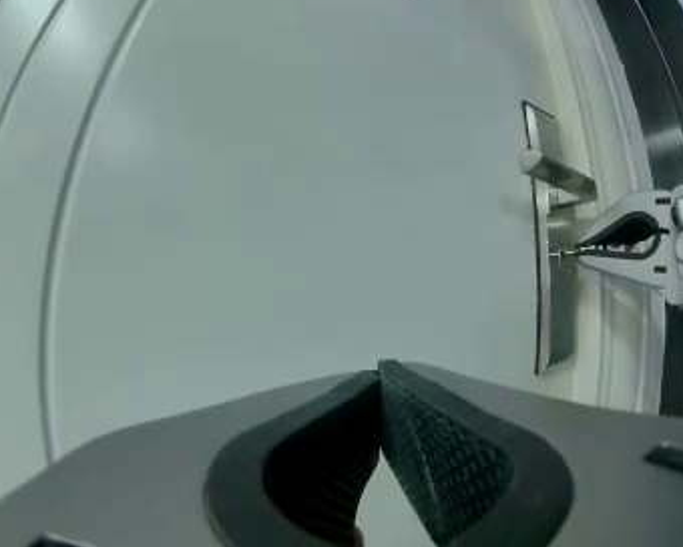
The spot at pixel column 487, row 206 vs the spot at pixel column 199, row 403: how much deeper into the scene is the first? Answer: 0.084 m.
The spot at pixel column 589, row 391 vs the spot at pixel column 250, row 101: how much deeper into the scene is the first? Answer: 0.097 m.
The spot at pixel column 432, row 115 vs the spot at pixel column 125, row 33: how much deeper into the scene is the first? Answer: 0.090 m.
